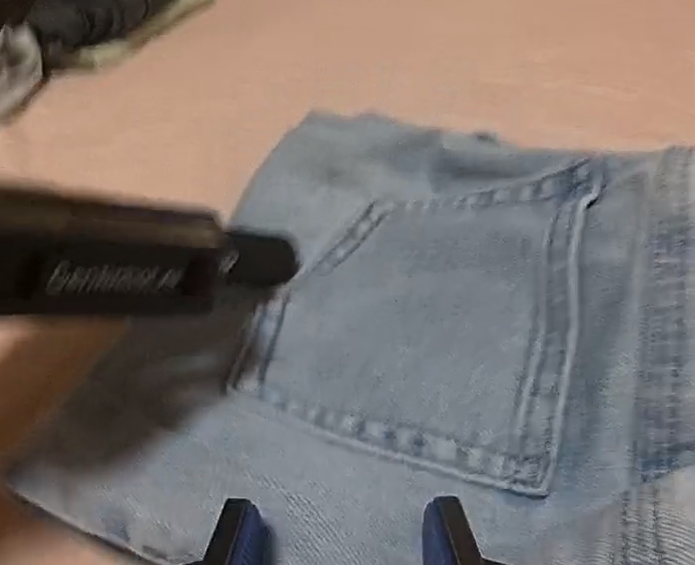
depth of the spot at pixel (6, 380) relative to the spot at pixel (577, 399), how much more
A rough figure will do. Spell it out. eight centimetres
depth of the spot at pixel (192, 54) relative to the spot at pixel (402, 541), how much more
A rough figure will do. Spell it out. thirty-four centimetres
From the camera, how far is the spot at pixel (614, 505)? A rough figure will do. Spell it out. eleven centimetres
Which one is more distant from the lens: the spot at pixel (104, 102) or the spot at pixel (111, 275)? the spot at pixel (104, 102)
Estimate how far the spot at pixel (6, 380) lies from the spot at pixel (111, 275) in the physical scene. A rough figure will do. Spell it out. fourteen centimetres
